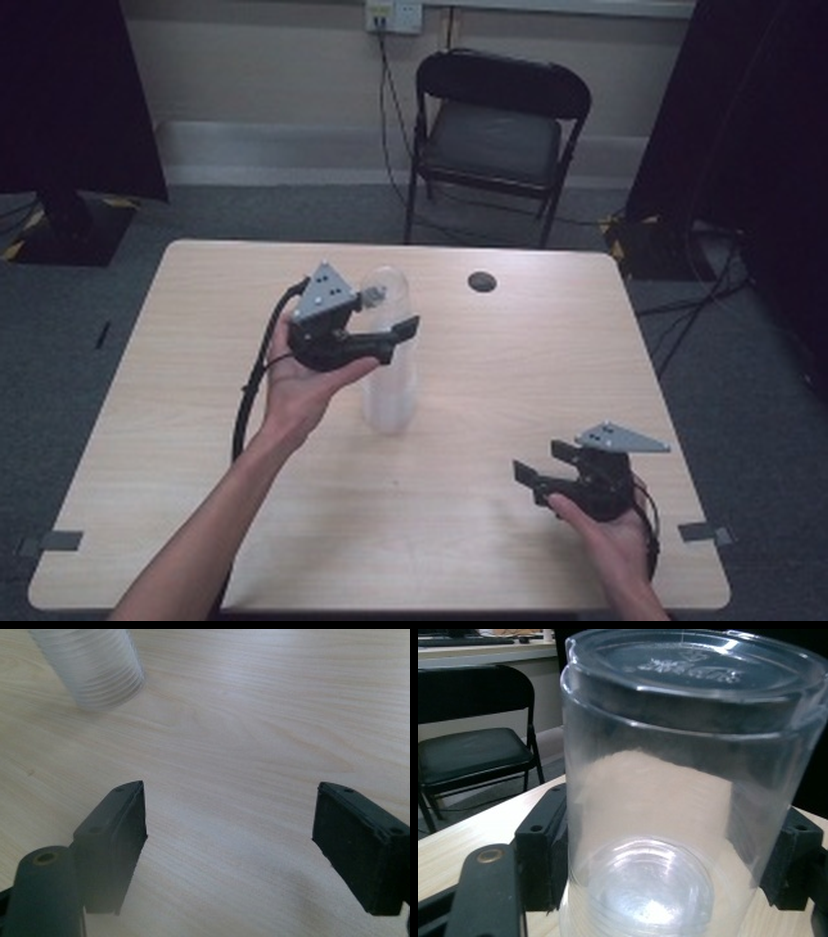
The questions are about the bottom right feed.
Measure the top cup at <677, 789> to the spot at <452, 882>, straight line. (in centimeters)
Around 35.1 centimeters, point to point.
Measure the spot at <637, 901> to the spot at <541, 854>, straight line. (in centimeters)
Around 2.7 centimeters, point to point.
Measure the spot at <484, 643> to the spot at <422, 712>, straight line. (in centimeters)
Around 71.1 centimeters, point to point.
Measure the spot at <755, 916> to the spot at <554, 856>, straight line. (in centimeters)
Around 29.6 centimeters, point to point.
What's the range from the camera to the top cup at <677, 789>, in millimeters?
Around 55 millimeters.
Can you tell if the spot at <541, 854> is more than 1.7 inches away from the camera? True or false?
true
